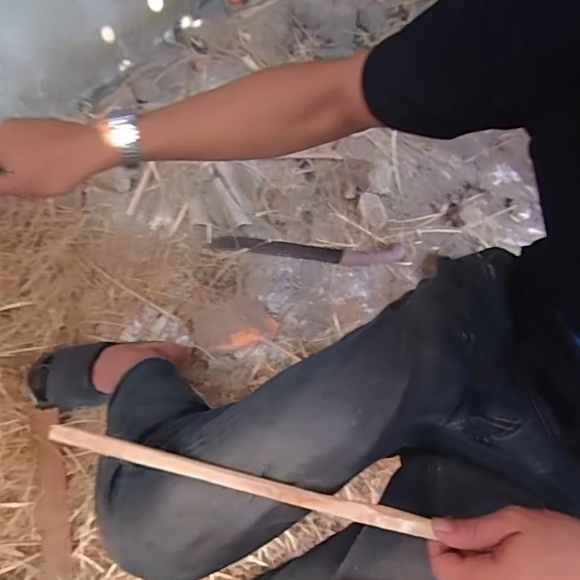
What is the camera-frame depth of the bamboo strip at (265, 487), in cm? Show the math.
Edge pixels: (49, 433), (433, 529)
Real size across the view ≈ 31.6 cm
Size in pixels = √((433 - 49)² + (529 - 433)²) = 396 px
Focal length ≈ 450 px
Distance from the camera = focal length · real size / size in pixels = 450 · 31.6 / 396 = 35.9 cm
